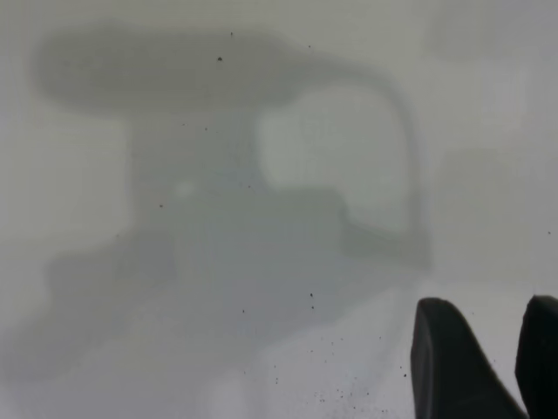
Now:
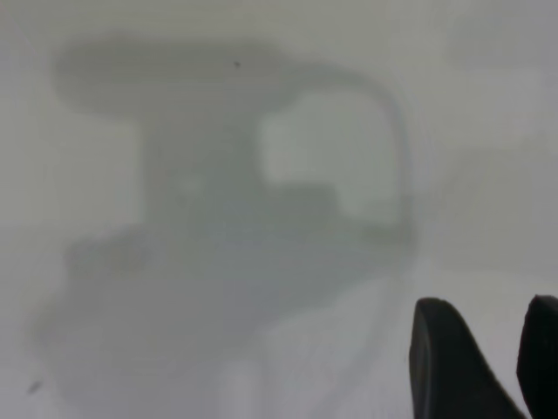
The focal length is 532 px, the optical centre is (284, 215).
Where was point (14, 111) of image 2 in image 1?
out of view
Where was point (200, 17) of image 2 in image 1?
out of view
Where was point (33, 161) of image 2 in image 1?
out of view
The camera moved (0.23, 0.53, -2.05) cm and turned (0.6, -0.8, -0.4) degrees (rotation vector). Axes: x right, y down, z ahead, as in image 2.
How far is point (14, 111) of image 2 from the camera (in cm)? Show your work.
Match in image 1: out of view, so can't triangulate
Depth ≈ 24.5 cm
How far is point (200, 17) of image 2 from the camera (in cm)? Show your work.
Match in image 1: out of view, so can't triangulate
Depth ≈ 25.4 cm
